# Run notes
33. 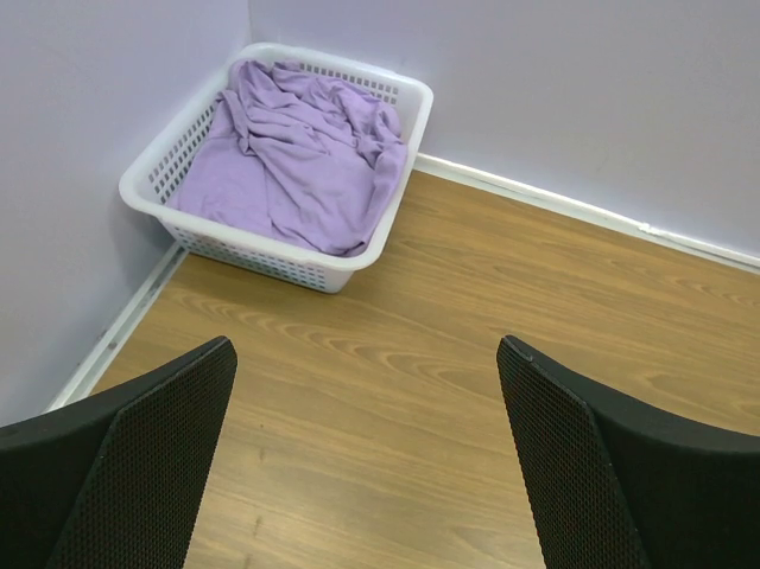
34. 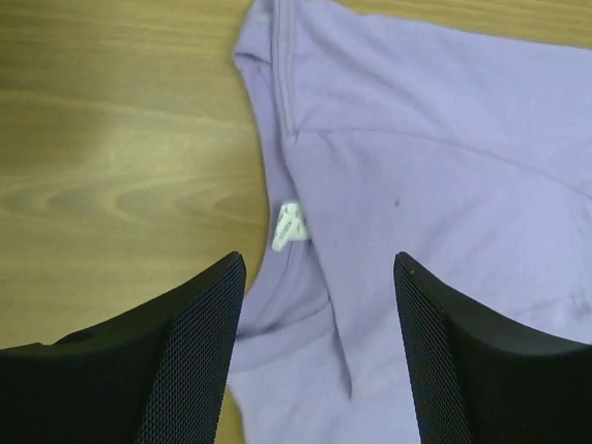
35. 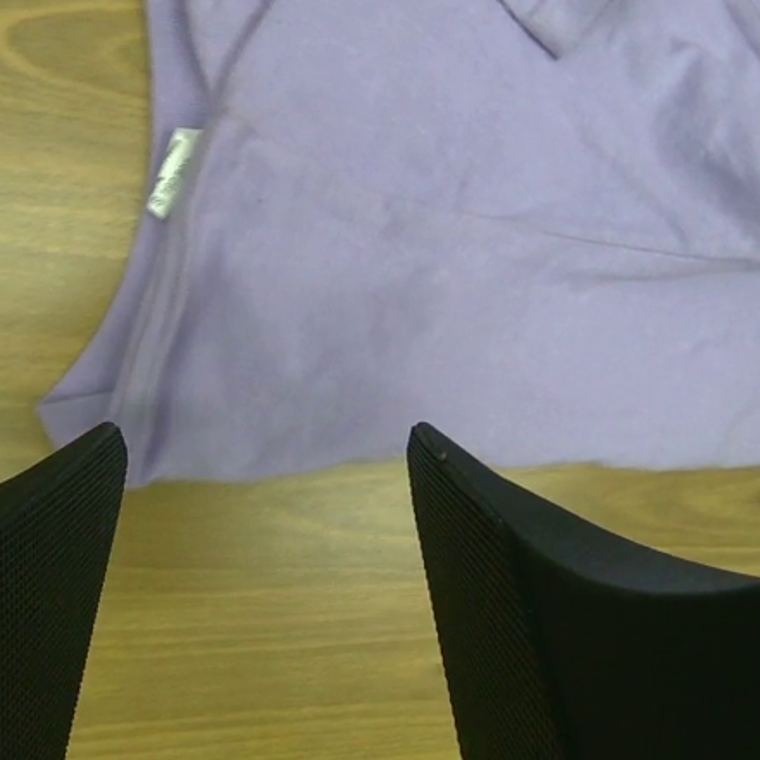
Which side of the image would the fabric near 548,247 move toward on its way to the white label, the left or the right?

left

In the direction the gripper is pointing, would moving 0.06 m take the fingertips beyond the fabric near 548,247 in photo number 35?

No

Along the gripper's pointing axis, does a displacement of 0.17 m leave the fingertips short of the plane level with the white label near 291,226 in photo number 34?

No

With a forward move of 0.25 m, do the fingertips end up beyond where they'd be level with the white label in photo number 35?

Yes

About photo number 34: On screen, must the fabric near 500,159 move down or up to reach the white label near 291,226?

down

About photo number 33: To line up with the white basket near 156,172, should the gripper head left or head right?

left

